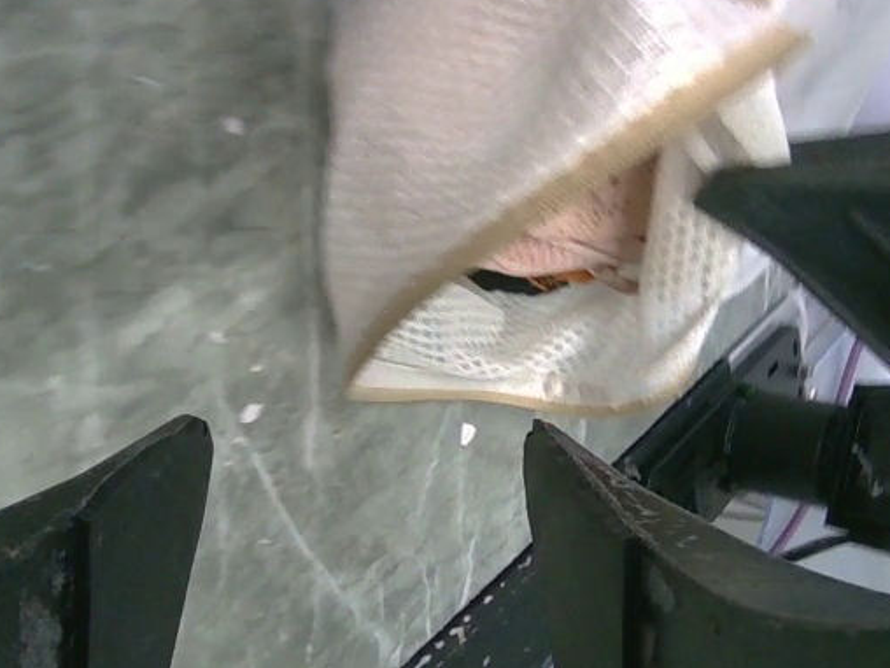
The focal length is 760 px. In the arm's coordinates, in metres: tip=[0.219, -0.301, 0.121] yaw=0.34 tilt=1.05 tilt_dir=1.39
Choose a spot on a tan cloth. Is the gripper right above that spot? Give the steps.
Tan cloth: pixel (559, 53)
Where the gripper would land: (142, 387)
Gap right in the image ≈ 0.038 m
Gap up in the image ≈ 0.078 m
Image right, in the arm's axes = (cos(yaw), sin(yaw)) = (cos(0.34), sin(0.34)) = (0.943, 0.333)
Image up, in the arm's axes = (-sin(yaw), cos(yaw)) = (-0.333, 0.943)
Move = gap right * image right + gap up * image up = 0.038 * (0.943, 0.333) + 0.078 * (-0.333, 0.943) = (0.010, 0.086) m
Goal = tip + move = (0.219, -0.301) + (0.010, 0.086) = (0.229, -0.215) m
Distance to move = sqrt(0.010^2 + 0.086^2) = 0.087 m
Lined up (within 0.02 m)? 0.087 >= 0.02, so no
